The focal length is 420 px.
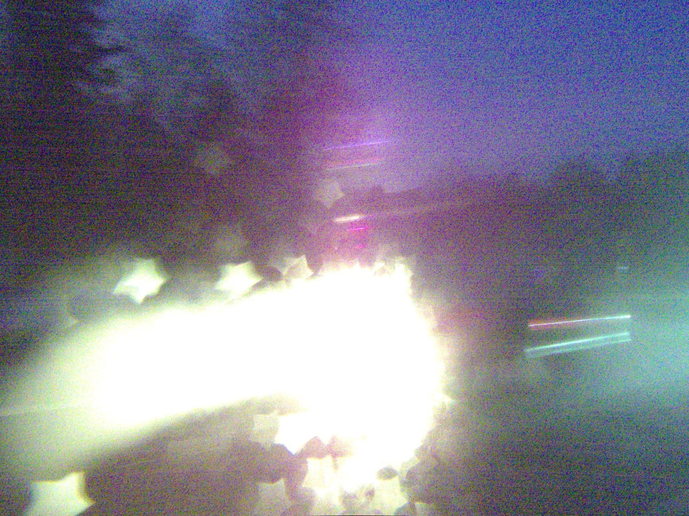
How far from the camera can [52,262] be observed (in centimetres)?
1276

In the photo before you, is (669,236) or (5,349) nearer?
(5,349)

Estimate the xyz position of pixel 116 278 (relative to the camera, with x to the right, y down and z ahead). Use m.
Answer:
(-7.08, 0.62, 13.53)

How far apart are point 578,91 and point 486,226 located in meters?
55.0

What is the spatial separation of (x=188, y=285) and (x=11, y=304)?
476 centimetres

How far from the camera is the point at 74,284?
495 inches

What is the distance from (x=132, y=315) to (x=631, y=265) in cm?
4529

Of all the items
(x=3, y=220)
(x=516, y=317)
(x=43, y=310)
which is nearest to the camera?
(x=516, y=317)

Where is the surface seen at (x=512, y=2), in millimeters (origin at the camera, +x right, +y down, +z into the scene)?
(435, -635, 1084)

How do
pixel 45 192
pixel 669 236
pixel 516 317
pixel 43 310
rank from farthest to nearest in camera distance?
pixel 669 236, pixel 45 192, pixel 43 310, pixel 516 317

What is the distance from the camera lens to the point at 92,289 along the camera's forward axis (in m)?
12.7

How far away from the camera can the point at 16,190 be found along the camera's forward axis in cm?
1326

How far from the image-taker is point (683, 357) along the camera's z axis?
5.72 m

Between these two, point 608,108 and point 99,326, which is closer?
point 608,108

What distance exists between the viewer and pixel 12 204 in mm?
12452

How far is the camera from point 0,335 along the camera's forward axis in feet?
25.7

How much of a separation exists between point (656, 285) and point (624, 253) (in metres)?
27.0

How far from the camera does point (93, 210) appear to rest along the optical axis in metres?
13.2

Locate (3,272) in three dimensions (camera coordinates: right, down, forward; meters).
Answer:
(-9.14, 0.37, 11.76)

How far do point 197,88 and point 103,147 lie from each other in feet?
59.5

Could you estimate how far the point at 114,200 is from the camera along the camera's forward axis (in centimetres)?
1414

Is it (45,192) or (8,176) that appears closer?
(45,192)

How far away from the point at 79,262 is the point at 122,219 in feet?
6.40
